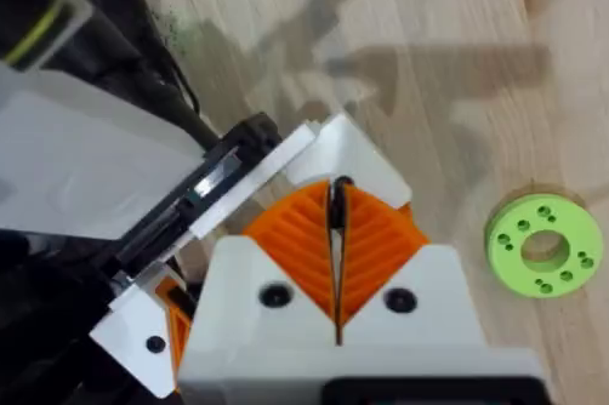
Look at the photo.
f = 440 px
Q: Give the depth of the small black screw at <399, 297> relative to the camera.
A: 12.2 cm
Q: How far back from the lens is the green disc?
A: 36.8 cm
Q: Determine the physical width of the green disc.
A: 8.8 cm
